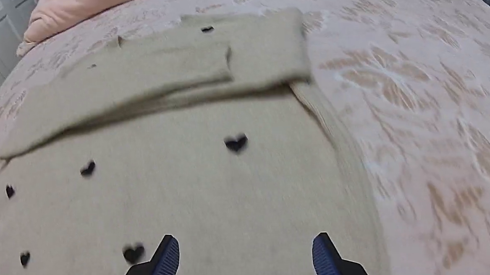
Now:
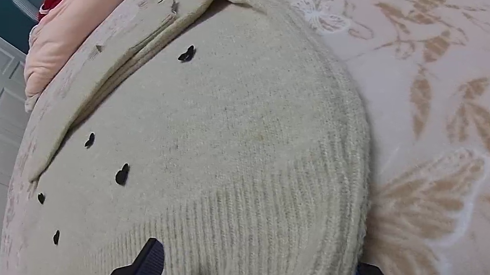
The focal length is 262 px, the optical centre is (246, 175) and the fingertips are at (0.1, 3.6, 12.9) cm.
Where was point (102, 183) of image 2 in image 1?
[101, 242]
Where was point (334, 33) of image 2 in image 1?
[385, 202]
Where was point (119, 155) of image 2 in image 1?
[130, 223]
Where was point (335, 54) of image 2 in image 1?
[382, 229]
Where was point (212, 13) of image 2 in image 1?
[272, 97]
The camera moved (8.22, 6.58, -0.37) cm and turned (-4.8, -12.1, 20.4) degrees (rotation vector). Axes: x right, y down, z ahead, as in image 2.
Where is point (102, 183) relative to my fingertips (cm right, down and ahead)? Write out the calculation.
Same point in image 1: (101, 242)
Lens distortion: large, but it mostly cancels out here
Without the rotation = (101, 242) rotated by (4.8, 12.1, -20.4) degrees = (193, 248)
Parallax in x = 193 - 102 = 91 px
Pixels from centre = 193 - 246 = -53 px
Depth = (focal length * move right - pixels from centre * move ahead) / parallax = (262 * 8.22 - (-53) * (-0.37)) / 91 = (2153.64 - 19.61) / 91 = 2134.03 / 91 = 23.5 cm
Right of the camera ≈ -14.5 cm
Down from the camera ≈ 0.8 cm
From the fingertips = (right, down, depth) - fingertips = (-14.5, 0.8, 23.5) - (0.1, 3.6, 12.9) = (-14.6, -2.8, 10.6) cm
Between the fingers? no
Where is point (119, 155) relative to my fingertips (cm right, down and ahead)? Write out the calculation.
Same point in image 1: (130, 223)
Lens distortion: large, but it mostly cancels out here
Without the rotation = (130, 223) rotated by (4.8, 12.1, -20.4) degrees = (210, 224)
Parallax in x = 210 - 119 = 91 px
Pixels from centre = 210 - 246 = -36 px
Depth = (focal length * move right - pixels from centre * move ahead) / parallax = (262 * 8.22 - (-36) * (-0.37)) / 91 = (2153.64 - 13.32) / 91 = 2140.32 / 91 = 23.5 cm
Right of the camera ≈ -12.4 cm
Down from the camera ≈ -2.0 cm
From the fingertips = (right, down, depth) - fingertips = (-12.4, -2.0, 23.5) - (0.1, 3.6, 12.9) = (-12.5, -5.6, 10.6) cm
Between the fingers? no
